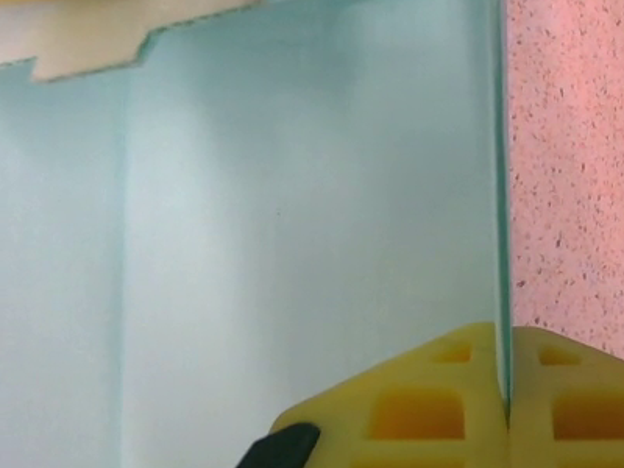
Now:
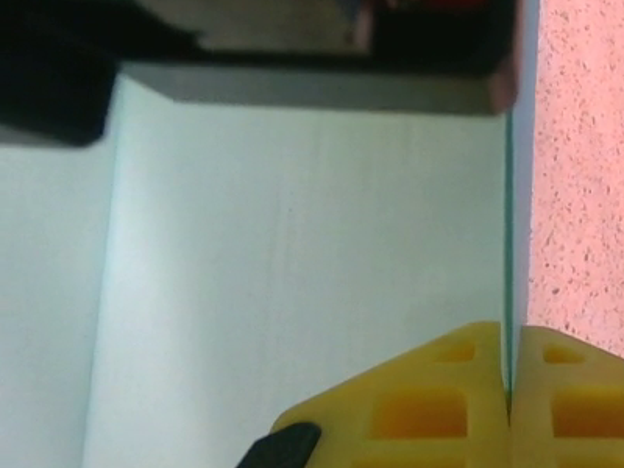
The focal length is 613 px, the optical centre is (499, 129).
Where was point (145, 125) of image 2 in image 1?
out of view
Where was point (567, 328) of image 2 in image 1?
[537, 322]
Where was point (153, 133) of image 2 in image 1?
out of view
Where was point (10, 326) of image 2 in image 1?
out of view
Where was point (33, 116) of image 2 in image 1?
out of view
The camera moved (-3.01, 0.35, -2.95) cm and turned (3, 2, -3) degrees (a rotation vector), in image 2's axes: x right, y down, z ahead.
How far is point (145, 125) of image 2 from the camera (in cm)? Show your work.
Same point in image 1: out of view, so can't triangulate
Estimated depth ≈ 15.0 cm
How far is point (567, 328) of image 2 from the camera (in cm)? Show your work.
Same point in image 1: (537, 322)
Lens distortion: small
Corrected for the turn = (537, 322) rotated by (-3, -2, 3) degrees = (505, 359)
Parallax in x = 505 - 567 = -62 px
Pixels from centre = 505 - 499 = 6 px
Depth = (focal length * move right - pixels from centre * move ahead) / parallax = (613 * (-3.01) - 6 * (-2.95)) / (-62) = (-1845.13 - (-17.7)) / (-62) = -1827.43 / (-62) = 29.5 cm
